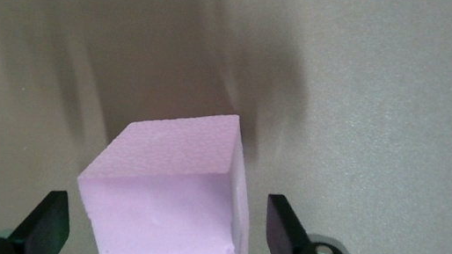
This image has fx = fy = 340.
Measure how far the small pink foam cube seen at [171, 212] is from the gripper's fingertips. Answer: around 4.6 centimeters
